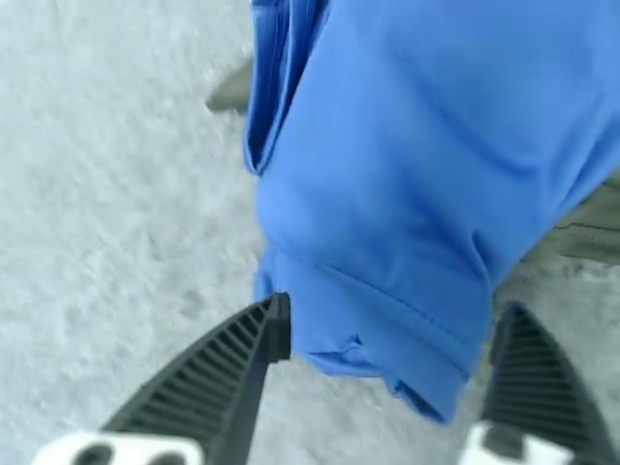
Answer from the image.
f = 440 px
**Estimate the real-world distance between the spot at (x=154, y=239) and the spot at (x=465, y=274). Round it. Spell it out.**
eight inches

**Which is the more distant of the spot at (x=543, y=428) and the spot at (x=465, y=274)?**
the spot at (x=465, y=274)

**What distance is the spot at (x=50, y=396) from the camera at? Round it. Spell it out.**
eleven inches

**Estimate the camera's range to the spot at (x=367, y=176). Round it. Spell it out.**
seven inches

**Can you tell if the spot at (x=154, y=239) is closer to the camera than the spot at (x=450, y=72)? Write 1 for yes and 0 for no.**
0

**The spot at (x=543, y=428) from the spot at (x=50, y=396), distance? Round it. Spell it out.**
eleven inches

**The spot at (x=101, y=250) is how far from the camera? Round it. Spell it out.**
eleven inches

